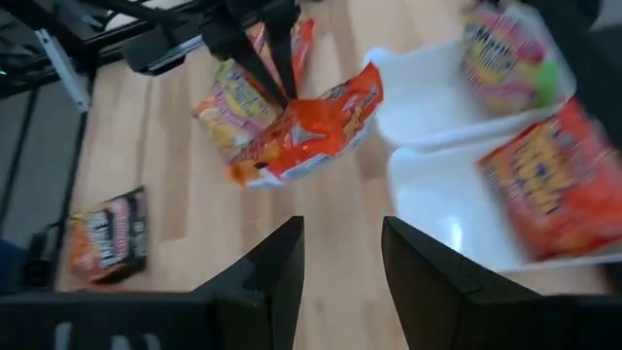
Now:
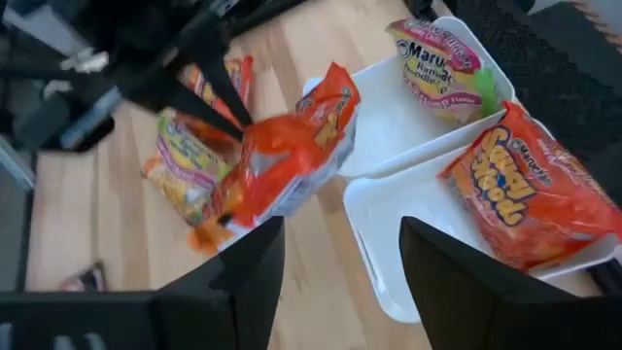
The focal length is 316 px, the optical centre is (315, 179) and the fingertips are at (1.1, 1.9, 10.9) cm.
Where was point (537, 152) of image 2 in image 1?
[584, 149]
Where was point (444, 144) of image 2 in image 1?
[492, 130]
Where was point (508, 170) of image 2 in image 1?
[550, 163]
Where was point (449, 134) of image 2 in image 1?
[499, 121]
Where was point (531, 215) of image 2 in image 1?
[564, 207]
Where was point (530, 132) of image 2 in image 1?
[581, 129]
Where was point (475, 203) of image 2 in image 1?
[509, 191]
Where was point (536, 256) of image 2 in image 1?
[560, 246]
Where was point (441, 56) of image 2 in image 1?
[508, 46]
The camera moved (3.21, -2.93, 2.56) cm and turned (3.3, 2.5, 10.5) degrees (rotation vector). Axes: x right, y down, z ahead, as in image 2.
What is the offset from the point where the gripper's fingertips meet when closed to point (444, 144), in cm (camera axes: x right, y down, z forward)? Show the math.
In image 1: (492, 130)
Lens distortion: small
Without the rotation = (492, 130) rotated by (-3.3, -2.5, -10.5) degrees = (463, 120)
Disparity in y = 120 - 144 = -24 px
Pixels from centre = 120 - 179 = -59 px
Depth = (focal length × move down - pixels from centre × move ahead) / disparity = (316 × (-2.93) - (-59) × 2.56) / (-24) = (-925.88 - (-151.04)) / (-24) = -774.84 / (-24) = 32.3 cm
Right of the camera = (x - centre x) × depth / focal length = (444 - 315) × 32.3 / 316 = 13.2 cm
Down from the camera = (y - centre y) × depth / focal length = (144 - 179) × 32.3 / 316 = -3.6 cm
From the fingertips = (right, down, depth) - fingertips = (13.2, -3.6, 32.3) - (1.1, 1.9, 10.9) = (12.1, -5.5, 21.4) cm
Would closing now pinch that exact spot? no
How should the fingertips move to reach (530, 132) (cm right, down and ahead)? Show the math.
In image 1: (581, 129)
Lens distortion: small
Without the rotation = (581, 129) rotated by (-3.3, -2.5, -10.5) degrees = (544, 105)
Disparity in y = 105 - 132 = -27 px
Pixels from centre = 105 - 179 = -74 px
Depth = (focal length × move down - pixels from centre × move ahead) / disparity = (316 × (-2.93) - (-74) × 2.56) / (-27) = (-925.88 - (-189.44)) / (-27) = -736.44 / (-27) = 27.3 cm
Right of the camera ≈ 18.9 cm
Down from the camera ≈ -4.1 cm
From the fingertips = (right, down, depth) - fingertips = (18.9, -4.1, 27.3) - (1.1, 1.9, 10.9) = (17.8, -6.0, 16.4) cm
Would closing now pinch that exact spot? no
